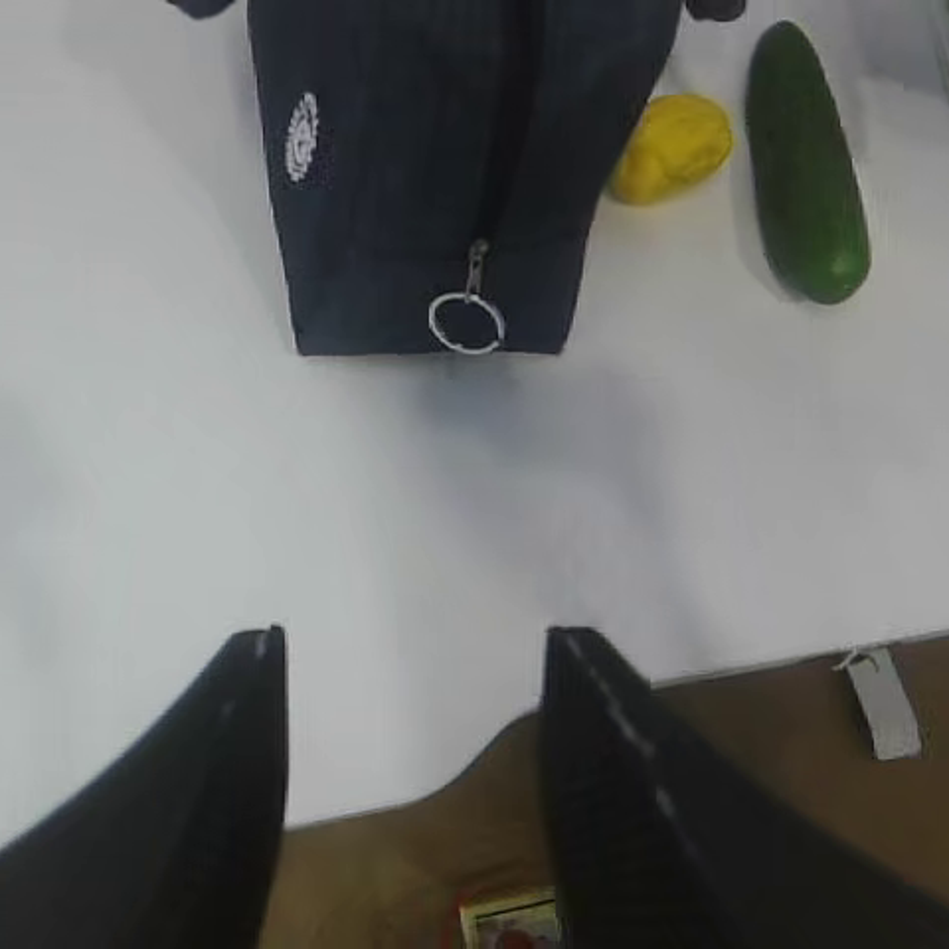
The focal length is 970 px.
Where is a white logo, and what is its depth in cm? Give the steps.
Location: (303, 133)
Endpoints: (294, 180), (311, 93)
Size in pixels = sqrt((311 - 294)^2 + (180 - 93)^2) = 89 px
Real size: about 3.1 cm
Depth = focal length * real size / size in pixels = 970 * 3.1 / 89 = 33.8 cm
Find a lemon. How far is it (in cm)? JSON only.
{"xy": [681, 143], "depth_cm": 37.7}
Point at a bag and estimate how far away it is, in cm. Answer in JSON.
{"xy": [447, 137], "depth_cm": 26.8}
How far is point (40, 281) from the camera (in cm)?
38.9
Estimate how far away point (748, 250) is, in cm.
45.2
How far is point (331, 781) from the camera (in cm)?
33.0
